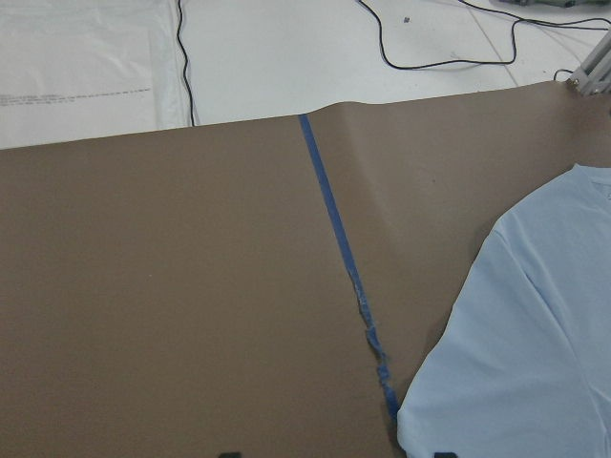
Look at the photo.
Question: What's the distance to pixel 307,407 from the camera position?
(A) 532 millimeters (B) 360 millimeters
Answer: B

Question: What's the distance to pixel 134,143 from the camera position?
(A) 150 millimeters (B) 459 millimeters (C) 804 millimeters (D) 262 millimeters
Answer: B

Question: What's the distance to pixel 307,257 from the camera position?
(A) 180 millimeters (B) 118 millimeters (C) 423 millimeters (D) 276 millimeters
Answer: C

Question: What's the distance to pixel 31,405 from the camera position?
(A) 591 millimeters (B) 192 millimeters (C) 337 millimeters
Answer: C

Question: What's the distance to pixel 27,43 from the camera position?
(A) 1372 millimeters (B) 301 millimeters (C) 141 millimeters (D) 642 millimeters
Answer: D

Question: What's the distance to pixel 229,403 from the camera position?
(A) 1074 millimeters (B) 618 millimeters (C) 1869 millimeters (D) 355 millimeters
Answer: D

